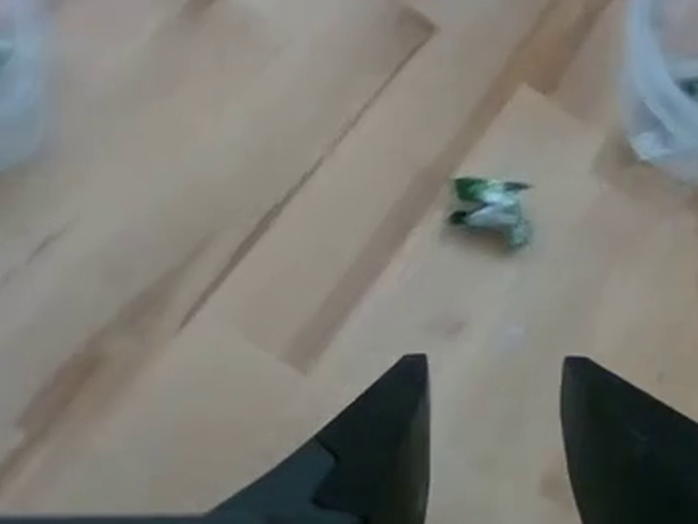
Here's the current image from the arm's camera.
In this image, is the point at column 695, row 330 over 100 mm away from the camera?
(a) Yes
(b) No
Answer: a
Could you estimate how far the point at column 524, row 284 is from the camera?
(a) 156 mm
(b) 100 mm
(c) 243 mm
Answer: c
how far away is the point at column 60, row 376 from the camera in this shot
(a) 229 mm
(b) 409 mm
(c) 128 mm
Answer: a
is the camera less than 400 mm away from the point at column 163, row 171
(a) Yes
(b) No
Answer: a
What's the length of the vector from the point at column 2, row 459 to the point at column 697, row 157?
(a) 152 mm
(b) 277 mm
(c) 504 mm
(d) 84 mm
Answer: b
